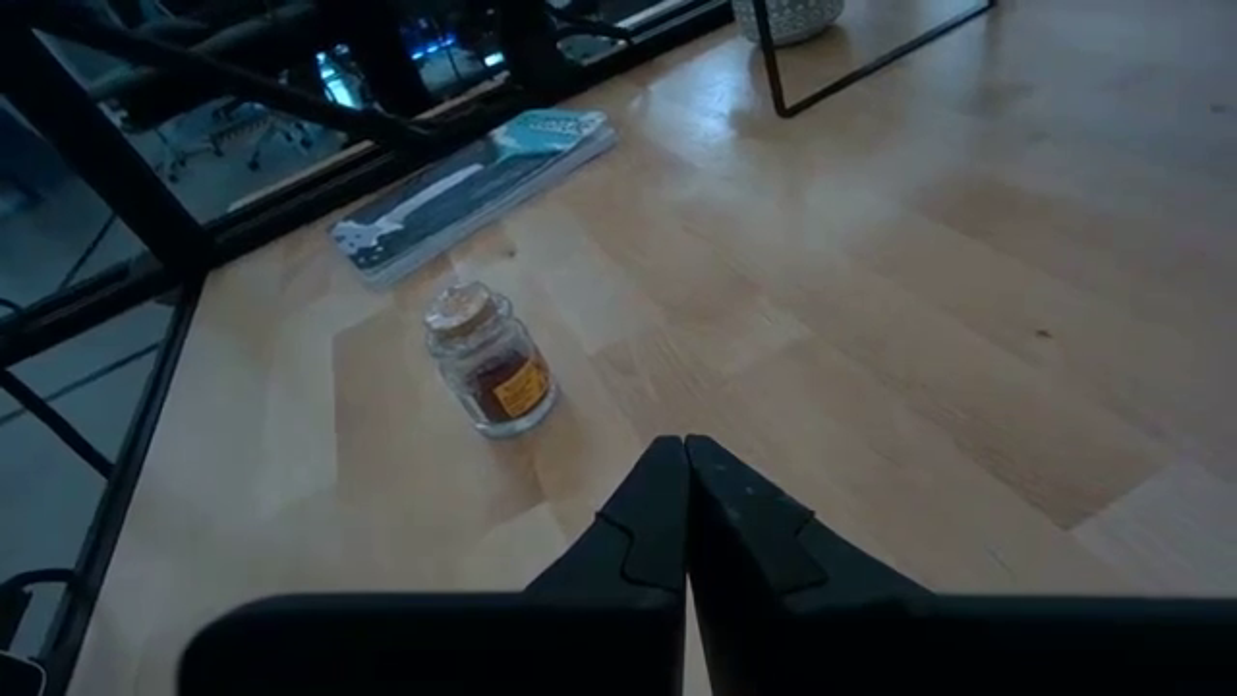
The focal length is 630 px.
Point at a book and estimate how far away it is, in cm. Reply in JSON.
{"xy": [478, 182], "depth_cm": 48.5}
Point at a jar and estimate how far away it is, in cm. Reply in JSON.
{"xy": [484, 348], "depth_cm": 25.1}
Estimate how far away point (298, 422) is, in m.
0.337
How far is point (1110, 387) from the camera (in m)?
0.203
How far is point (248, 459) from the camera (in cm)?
32.5
